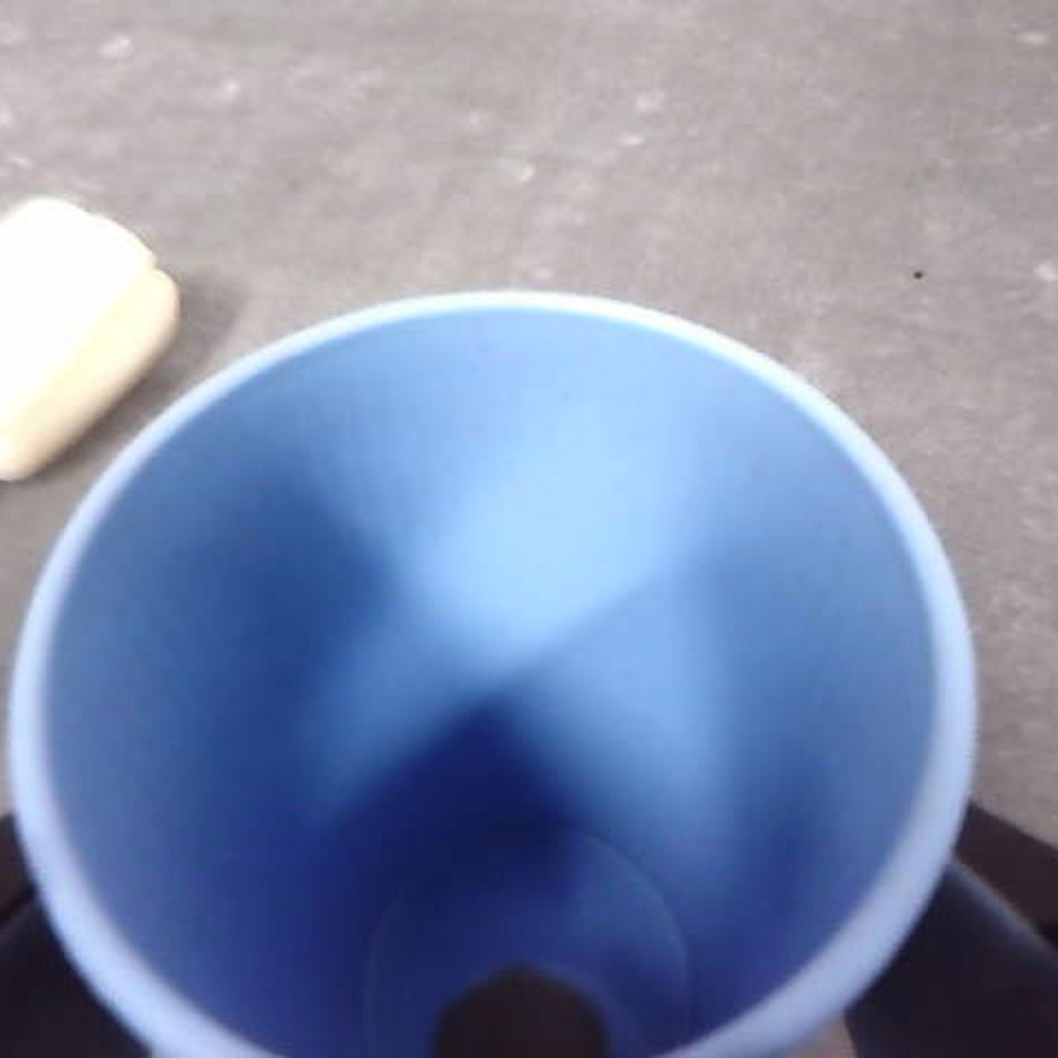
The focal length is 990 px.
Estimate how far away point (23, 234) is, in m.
0.286
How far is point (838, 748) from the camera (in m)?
0.087
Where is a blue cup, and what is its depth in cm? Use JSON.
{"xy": [503, 633], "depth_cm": 12.7}
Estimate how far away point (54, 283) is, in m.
0.279
